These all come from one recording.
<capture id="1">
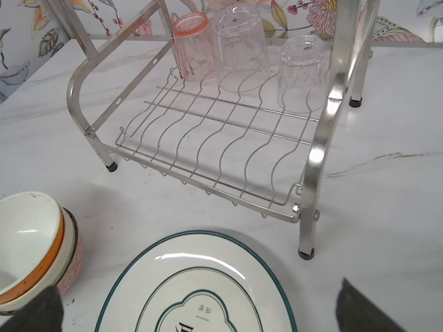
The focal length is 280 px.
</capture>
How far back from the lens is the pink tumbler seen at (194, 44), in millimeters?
405 mm or so.
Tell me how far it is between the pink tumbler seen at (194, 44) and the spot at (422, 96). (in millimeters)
Approximately 329 mm.
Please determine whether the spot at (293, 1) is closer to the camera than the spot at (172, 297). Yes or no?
no
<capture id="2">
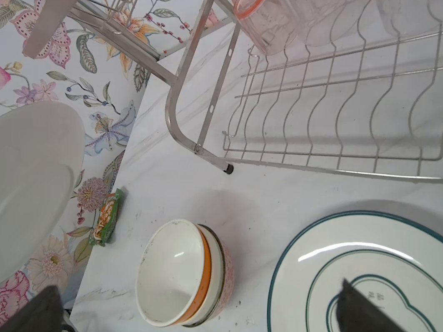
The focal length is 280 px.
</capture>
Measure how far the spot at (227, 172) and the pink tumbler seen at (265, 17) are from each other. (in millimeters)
~228 mm
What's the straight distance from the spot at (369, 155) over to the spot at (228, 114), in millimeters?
Straight line: 264 mm.
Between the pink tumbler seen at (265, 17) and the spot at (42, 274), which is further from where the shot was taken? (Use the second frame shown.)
The more distant is the spot at (42, 274).
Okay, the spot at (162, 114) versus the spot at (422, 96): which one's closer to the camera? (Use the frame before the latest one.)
That would be the spot at (422, 96).
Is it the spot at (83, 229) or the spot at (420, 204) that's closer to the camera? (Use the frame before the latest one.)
The closer one is the spot at (420, 204).
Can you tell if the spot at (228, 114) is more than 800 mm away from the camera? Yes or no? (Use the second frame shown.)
no
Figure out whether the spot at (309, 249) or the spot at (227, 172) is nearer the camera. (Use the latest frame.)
The spot at (309, 249) is closest.
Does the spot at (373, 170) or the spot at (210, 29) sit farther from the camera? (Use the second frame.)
I'd go with the spot at (210, 29).
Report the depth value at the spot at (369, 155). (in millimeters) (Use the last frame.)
331 mm from the camera.
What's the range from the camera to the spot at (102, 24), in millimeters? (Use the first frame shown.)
Depth: 749 mm.
